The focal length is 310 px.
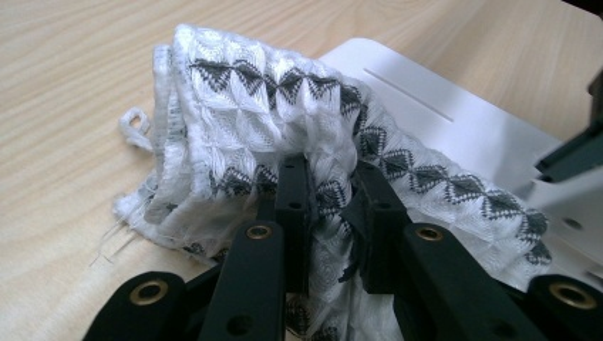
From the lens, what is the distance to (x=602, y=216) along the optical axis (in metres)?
0.078

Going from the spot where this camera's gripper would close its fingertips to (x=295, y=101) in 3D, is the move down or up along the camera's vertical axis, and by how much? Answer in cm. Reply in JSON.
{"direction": "up", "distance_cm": 2.7}

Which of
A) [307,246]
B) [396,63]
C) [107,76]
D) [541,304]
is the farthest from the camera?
[396,63]

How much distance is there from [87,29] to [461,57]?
25.7 centimetres

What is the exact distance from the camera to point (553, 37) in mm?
297

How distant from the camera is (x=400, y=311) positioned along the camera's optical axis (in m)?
0.071

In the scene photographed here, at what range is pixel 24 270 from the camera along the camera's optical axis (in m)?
0.100

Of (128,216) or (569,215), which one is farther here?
(128,216)

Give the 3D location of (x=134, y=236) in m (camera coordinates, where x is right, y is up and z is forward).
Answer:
(-0.061, -0.024, 0.111)

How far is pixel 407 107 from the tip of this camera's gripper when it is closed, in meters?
0.079

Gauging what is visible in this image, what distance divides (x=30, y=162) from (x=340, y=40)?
190 mm

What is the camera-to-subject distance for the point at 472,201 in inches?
3.12

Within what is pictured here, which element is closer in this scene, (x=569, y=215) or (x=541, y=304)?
(x=541, y=304)

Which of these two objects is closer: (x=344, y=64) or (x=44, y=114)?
(x=44, y=114)

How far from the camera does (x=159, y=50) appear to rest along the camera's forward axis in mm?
85

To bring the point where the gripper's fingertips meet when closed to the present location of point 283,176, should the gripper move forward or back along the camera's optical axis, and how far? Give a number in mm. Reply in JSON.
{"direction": "back", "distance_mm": 30}

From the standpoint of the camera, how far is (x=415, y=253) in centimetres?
6.0

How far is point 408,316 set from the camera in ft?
0.215

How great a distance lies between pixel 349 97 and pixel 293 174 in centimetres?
2.8

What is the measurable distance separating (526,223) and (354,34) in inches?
7.50

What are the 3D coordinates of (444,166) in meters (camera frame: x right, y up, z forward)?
(0.039, 0.001, 0.084)

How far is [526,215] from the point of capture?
0.079 m

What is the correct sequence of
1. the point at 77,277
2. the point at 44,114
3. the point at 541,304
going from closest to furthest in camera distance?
the point at 541,304, the point at 77,277, the point at 44,114

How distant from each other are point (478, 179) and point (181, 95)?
8.2 cm

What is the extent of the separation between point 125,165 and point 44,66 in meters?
0.078

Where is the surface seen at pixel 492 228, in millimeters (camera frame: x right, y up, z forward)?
(49, -15, 78)

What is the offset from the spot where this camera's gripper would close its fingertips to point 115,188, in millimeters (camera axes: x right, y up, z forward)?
(-84, 0, 9)
